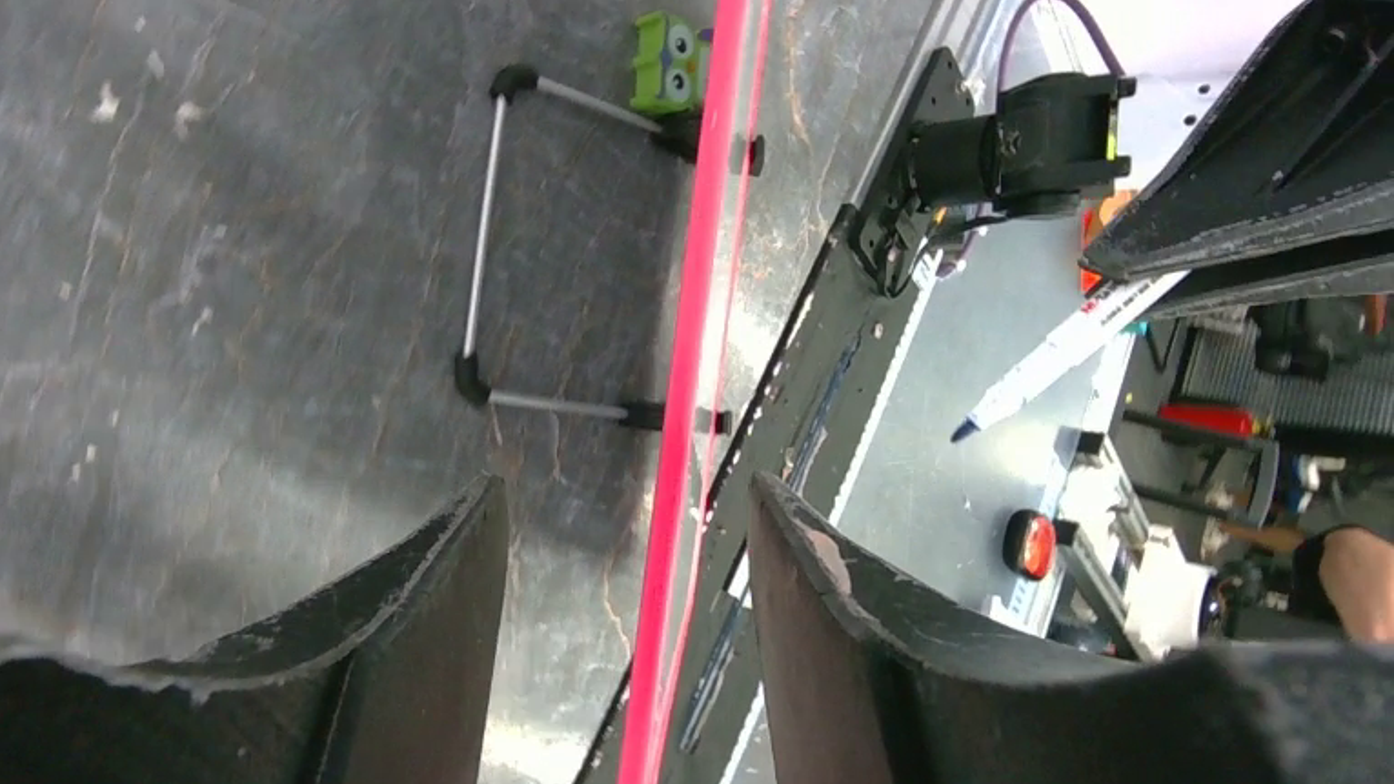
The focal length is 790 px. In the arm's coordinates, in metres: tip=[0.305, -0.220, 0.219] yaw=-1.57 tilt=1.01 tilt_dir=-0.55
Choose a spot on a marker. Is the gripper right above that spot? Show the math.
Marker: at (1118, 302)
Spot straight below the gripper: (288, 412)
Error right in the picture ≈ 0.123 m
Error up in the picture ≈ 0.036 m
Picture right, in the arm's axes = (cos(yaw), sin(yaw)) = (cos(-1.57), sin(-1.57)) = (0.001, -1.000)
Picture up, in the arm's axes = (-sin(yaw), cos(yaw)) = (1.000, 0.001)
Move = error right * picture right + error up * picture up = 0.123 * (0.001, -1.000) + 0.036 * (1.000, 0.001) = (0.036, -0.123) m
New position = tip + move = (0.305, -0.220) + (0.036, -0.123) = (0.341, -0.343) m
Length of the move = sqrt(0.036^2 + (-0.123)^2) = 0.128 m
Lined up (within 0.02 m)? 0.128 >= 0.02, so no
